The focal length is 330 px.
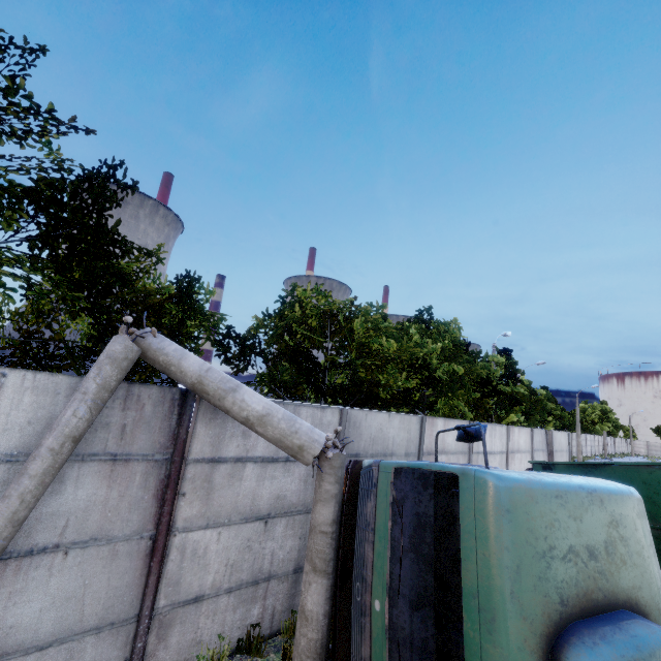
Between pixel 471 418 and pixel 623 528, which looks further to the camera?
pixel 471 418

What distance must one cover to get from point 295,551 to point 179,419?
3113mm

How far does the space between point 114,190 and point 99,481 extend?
5537mm

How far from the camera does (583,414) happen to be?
74438 millimetres

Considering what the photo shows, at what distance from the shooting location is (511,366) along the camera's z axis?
61.1 feet

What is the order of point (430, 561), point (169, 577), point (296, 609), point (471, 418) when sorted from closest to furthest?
point (430, 561), point (169, 577), point (296, 609), point (471, 418)

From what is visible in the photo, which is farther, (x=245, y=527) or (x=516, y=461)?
(x=516, y=461)

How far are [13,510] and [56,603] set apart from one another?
4.41 feet

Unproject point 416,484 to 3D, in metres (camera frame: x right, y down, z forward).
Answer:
(1.00, 1.79, 3.84)

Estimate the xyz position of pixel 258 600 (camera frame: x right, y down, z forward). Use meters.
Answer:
(-1.13, 4.24, 5.18)

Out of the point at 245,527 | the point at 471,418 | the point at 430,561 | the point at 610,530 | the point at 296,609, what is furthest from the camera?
the point at 471,418

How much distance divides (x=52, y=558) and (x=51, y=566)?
0.28ft

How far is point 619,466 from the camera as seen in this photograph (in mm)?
4043

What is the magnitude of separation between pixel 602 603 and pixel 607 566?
287 mm

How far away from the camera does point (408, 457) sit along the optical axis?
25.9 ft

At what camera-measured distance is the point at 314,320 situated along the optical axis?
9.41 metres

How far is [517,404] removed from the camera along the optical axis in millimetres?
17891

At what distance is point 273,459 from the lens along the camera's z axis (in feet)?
17.7

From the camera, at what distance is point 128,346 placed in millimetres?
4094

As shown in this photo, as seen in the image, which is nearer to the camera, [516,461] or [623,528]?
[623,528]

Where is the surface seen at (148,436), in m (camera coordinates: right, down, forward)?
(-2.42, 1.41, 4.39)

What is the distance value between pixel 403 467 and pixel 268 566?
3.25 m

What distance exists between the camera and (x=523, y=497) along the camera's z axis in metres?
2.91
